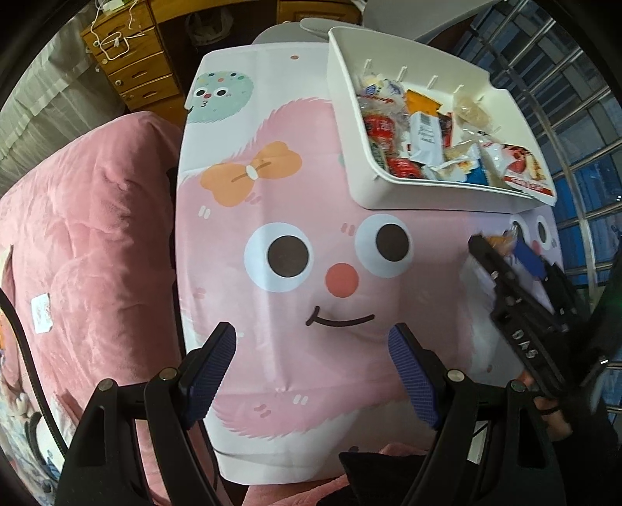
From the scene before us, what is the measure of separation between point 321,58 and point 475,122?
25.6 centimetres

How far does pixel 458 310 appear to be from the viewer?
24.1 centimetres

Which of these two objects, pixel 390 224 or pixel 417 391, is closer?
pixel 417 391

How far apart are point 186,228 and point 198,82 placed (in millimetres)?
238

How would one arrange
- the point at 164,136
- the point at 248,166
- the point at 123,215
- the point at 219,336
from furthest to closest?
the point at 164,136 > the point at 123,215 > the point at 248,166 > the point at 219,336

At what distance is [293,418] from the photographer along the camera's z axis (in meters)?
0.211

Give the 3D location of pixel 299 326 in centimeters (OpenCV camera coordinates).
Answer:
(-1.0, 6.0, 22.4)

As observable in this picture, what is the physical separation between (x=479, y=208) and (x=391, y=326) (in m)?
0.188

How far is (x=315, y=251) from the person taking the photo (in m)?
0.235

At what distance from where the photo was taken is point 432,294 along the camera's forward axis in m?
0.241

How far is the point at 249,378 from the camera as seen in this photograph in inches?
8.38

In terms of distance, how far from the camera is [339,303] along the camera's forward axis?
23.0 centimetres

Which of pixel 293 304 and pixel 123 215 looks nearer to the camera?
pixel 293 304

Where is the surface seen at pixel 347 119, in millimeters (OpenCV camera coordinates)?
(37, -139, 199)

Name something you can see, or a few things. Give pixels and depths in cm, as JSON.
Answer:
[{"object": "cartoon-face tabletop", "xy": [296, 218], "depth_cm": 23.7}]

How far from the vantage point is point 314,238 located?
236 mm

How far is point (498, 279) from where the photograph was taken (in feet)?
0.427

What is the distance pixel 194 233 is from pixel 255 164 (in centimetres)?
9.9
